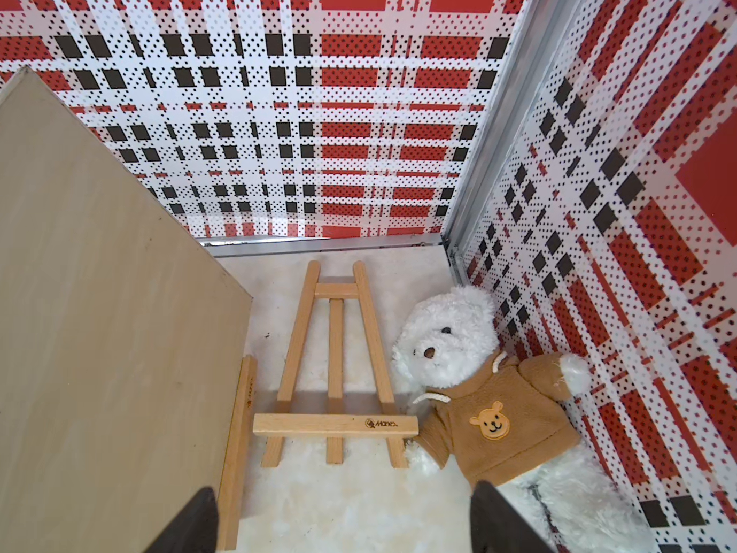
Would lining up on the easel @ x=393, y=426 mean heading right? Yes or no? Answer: yes
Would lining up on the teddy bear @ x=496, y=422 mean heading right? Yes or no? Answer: yes
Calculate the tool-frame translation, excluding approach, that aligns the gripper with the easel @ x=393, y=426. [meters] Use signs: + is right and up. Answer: 0.062, -0.215
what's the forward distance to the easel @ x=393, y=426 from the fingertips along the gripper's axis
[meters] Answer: 0.255
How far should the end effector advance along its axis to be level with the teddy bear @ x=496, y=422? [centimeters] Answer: 23.5
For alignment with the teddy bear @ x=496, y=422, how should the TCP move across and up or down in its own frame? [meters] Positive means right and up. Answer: 0.170, -0.190
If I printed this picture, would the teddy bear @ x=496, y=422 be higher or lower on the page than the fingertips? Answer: higher
